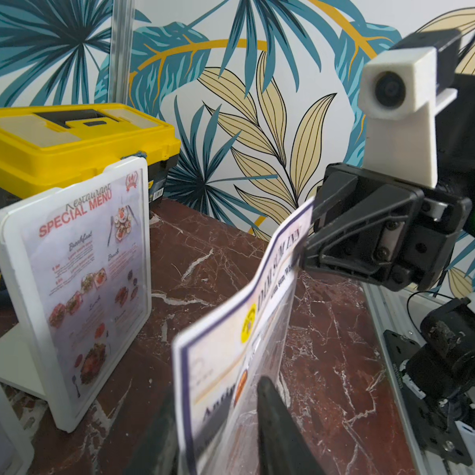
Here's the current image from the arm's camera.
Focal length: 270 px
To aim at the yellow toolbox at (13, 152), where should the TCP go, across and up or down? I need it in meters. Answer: The move is 0.236 m left and 0.031 m up.
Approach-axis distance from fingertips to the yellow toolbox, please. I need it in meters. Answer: 0.249 m along the approach axis.
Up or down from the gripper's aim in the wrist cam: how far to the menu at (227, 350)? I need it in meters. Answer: It's 0.024 m up.
